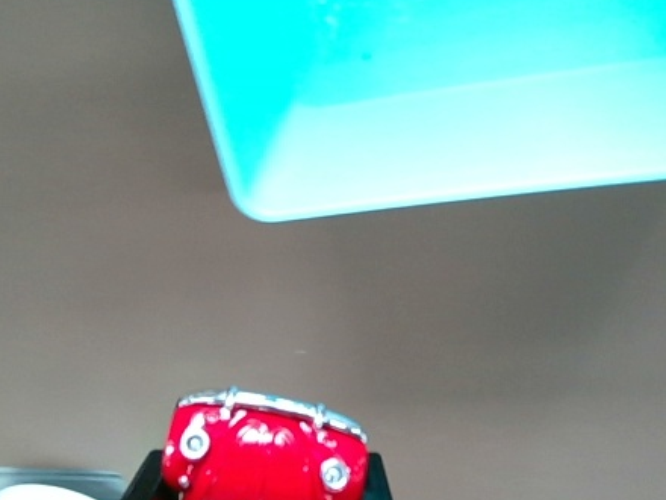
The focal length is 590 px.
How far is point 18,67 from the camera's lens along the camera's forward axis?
0.317 metres

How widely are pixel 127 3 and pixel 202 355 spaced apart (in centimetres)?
24.1

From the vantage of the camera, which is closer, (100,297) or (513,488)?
(100,297)

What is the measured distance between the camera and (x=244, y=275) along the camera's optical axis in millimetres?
382

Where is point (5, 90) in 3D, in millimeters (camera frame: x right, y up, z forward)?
(-186, 90, 324)

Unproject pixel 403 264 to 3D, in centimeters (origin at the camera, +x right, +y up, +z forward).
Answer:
(4.3, -0.9, 36.7)

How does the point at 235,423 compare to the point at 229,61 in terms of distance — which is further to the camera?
the point at 229,61

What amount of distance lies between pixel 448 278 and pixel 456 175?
140 millimetres

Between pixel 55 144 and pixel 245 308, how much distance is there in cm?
15.7

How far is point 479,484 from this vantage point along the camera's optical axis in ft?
1.571

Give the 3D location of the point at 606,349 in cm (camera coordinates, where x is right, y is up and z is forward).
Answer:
(18.0, -6.6, 39.1)

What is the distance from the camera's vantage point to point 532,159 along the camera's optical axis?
0.241 meters

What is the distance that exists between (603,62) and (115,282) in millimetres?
319

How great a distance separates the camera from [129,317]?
0.411m

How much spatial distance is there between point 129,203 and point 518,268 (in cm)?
24.3

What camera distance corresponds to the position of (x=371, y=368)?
0.418 metres

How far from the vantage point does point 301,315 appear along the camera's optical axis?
15.61 inches

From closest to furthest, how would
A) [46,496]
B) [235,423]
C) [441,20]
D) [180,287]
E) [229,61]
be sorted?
[235,423] < [229,61] < [441,20] < [180,287] < [46,496]

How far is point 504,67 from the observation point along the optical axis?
295 millimetres

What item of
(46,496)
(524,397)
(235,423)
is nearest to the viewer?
(235,423)

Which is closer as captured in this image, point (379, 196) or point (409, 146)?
point (379, 196)

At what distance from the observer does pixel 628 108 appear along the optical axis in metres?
0.260

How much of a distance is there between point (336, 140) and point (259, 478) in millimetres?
190
